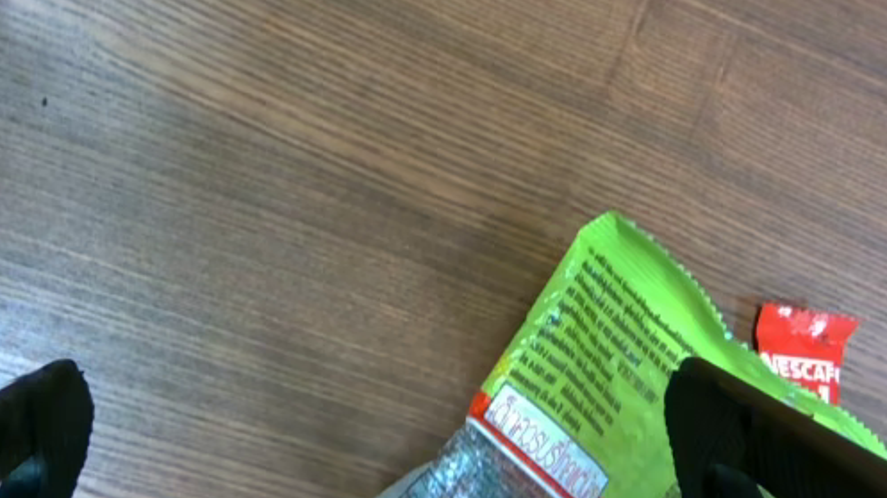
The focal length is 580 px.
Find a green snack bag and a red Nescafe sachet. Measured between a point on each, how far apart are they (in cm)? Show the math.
Green snack bag: at (630, 347), depth ~ 17.6 cm
Red Nescafe sachet: at (804, 350), depth ~ 20.1 cm
Difference in the image plane ~ 7.2 cm
Depth difference = 20.1 - 17.6 = 2.5 cm
Straight-line distance = sqrt(difference in the image plane**2 + depth difference**2) = sqrt(7.2**2 + 2.5**2) = 7.6 cm
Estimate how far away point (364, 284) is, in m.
0.189
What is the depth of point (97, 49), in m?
0.178
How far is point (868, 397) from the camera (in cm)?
21.3
